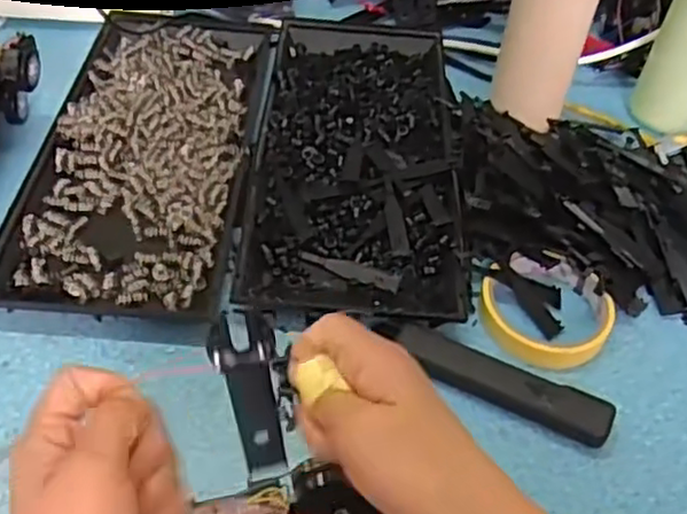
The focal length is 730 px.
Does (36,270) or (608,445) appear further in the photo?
(36,270)

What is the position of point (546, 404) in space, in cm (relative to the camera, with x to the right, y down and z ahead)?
(12.2, 8.9, 44.0)

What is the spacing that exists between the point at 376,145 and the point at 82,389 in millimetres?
345

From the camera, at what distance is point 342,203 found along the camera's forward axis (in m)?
0.541

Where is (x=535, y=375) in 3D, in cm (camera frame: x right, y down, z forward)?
(11.9, 7.4, 45.6)

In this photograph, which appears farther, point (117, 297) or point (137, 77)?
point (137, 77)

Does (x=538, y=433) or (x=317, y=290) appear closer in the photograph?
(x=538, y=433)

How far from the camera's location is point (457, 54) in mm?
727

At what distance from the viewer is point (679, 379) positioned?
47.7cm

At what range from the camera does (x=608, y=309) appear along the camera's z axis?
49.4 centimetres

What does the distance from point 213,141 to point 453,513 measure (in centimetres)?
39.1

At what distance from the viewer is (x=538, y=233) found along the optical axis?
20.87 inches

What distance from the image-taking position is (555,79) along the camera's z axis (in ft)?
1.986

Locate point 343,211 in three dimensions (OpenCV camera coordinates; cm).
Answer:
(0.0, -3.3, 53.6)

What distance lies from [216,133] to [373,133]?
0.419 ft

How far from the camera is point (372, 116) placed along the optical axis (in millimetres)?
614

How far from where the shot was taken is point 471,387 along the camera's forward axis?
17.93 inches

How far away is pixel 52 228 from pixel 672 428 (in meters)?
0.433

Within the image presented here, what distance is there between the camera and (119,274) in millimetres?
489

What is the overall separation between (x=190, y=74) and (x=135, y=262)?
218 millimetres

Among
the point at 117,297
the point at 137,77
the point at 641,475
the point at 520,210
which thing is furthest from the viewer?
the point at 137,77

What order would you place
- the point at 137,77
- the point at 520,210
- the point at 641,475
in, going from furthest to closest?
the point at 137,77
the point at 520,210
the point at 641,475

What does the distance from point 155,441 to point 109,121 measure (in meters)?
0.351
